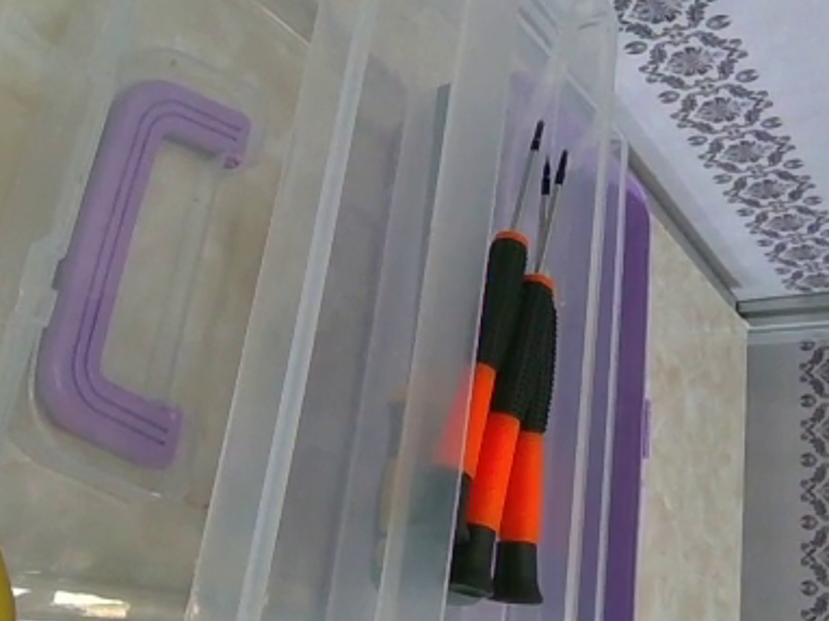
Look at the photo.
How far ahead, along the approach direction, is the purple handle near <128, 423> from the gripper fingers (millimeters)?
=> About 156 mm
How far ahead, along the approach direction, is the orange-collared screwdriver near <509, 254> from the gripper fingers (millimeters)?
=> About 164 mm
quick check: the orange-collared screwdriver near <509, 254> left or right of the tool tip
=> Right
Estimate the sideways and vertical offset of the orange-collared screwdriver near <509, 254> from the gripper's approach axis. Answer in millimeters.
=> Right 22 mm / down 34 mm
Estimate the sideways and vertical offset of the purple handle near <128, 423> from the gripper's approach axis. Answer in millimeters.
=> Left 99 mm / down 90 mm
